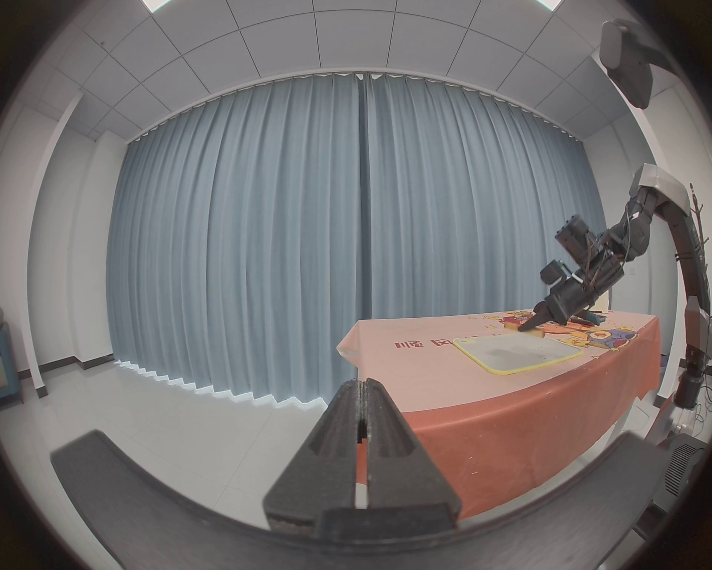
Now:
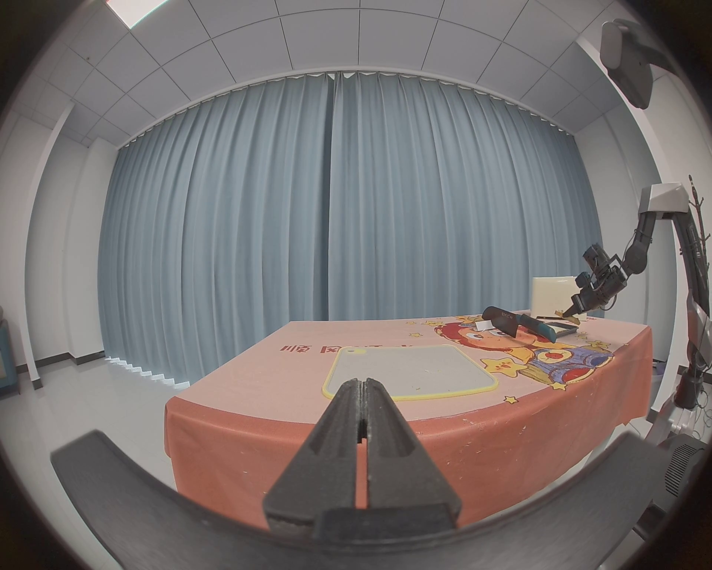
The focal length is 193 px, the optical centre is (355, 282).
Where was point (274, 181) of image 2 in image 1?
[310, 179]
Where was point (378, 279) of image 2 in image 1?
[415, 279]
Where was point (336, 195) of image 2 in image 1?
[375, 196]
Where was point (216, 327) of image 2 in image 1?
[247, 329]
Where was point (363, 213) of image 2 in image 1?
[402, 214]
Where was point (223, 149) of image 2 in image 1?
[250, 144]
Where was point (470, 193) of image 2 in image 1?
[496, 198]
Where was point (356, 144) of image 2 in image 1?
[391, 147]
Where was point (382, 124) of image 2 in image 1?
[414, 127]
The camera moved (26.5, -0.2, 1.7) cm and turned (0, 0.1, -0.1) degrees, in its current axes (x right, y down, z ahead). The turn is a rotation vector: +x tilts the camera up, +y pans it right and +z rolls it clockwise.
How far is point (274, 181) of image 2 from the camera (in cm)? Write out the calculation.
Same point in image 1: (310, 179)
Lens distortion: too large to triangulate
Estimated depth ≈ 125.0 cm
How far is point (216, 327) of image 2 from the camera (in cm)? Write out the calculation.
Same point in image 1: (247, 329)
Lens distortion: too large to triangulate
Estimated depth ≈ 123.1 cm
